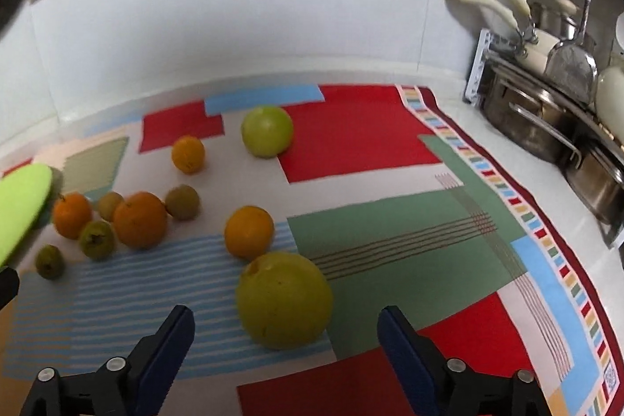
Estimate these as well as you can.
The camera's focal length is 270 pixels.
Q1. If the large yellow-green fruit at (283,299) had to go to where the patterned cloth at (393,246) is, what would the move be in the camera's left/right, up/down and forward/back directions?
(A) left 3.1 inches, then up 0.7 inches, then forward 2.8 inches (B) right 3.1 inches, then up 0.7 inches, then forward 2.8 inches
A1. (B) right 3.1 inches, then up 0.7 inches, then forward 2.8 inches

Q2. Image-space vertical direction needed to move the green apple onto the patterned cloth at (393,246): up or down?
(A) down (B) up
A2. (A) down

Q3. For the green apple to end up at the patterned cloth at (393,246), does it shift right or left?
(A) right (B) left
A3. (A) right

Q4. Is the green apple too wide to be grasped by fingers that can open only to 3.3 inches?
(A) No (B) Yes
A4. (A) No

